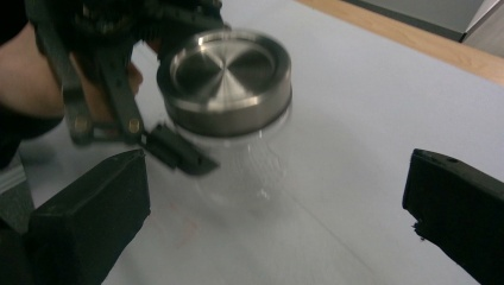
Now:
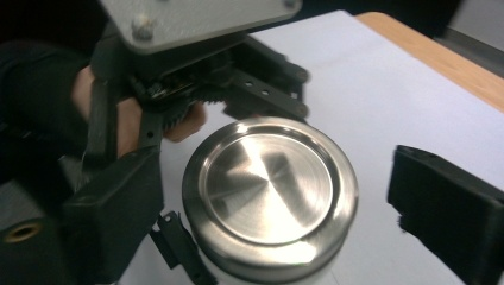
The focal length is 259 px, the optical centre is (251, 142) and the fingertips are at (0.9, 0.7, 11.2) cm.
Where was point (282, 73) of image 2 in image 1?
[200, 3]
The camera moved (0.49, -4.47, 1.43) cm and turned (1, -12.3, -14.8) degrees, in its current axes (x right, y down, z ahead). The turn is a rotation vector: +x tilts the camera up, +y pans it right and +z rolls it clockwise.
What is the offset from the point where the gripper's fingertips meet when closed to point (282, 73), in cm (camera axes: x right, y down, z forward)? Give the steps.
In image 1: (200, 3)
Lens distortion: small
With the camera's turn undone = (200, 3) rotated by (-1, 12.3, 14.8) degrees = (292, 8)
Disparity in y = 8 - 73 = -65 px
Pixels from centre = 8 - 142 = -134 px
Depth = (focal length · move down - pixels from centre · move ahead) / disparity = (259 · (-4.47) - (-134) · 1.43) / (-65) = (-1157.73 - (-191.62)) / (-65) = -966.11 / (-65) = 14.9 cm
Right of the camera = (x - centre x) · depth / focal length = (282 - 251) · 14.9 / 259 = 1.8 cm
Down from the camera = (y - centre y) · depth / focal length = (73 - 142) · 14.9 / 259 = -4.0 cm
Offset = (right, down, depth) - fingertips = (1.8, -4.0, 14.9) - (0.9, 0.7, 11.2) = (0.9, -4.7, 3.7) cm
Would the fingertips close on that exact spot? no
